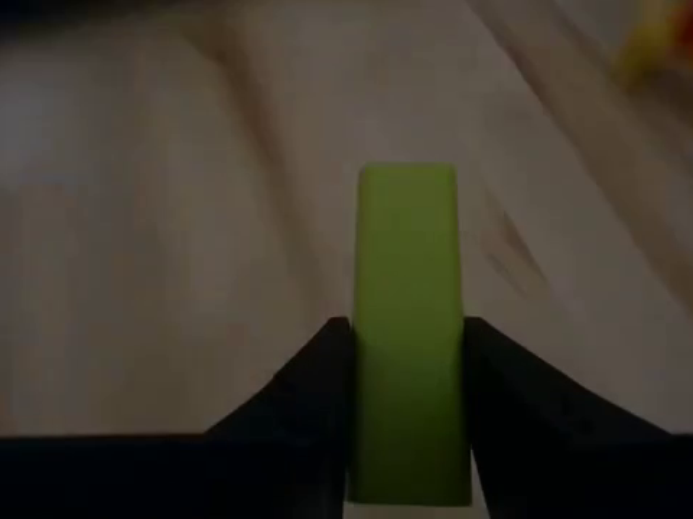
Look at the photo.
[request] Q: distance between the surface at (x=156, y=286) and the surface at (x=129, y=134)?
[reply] 3.3 inches.
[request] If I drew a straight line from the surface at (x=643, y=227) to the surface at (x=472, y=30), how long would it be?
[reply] 5.1 inches.
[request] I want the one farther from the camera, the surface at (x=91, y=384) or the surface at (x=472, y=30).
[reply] The surface at (x=472, y=30).
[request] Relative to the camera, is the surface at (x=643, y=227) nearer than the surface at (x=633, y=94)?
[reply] Yes.
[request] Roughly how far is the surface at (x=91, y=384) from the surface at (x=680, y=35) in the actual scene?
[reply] 10.9 inches.
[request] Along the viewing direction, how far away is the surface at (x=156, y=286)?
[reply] 7.3 inches.
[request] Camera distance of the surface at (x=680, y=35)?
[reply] 7.7 inches.
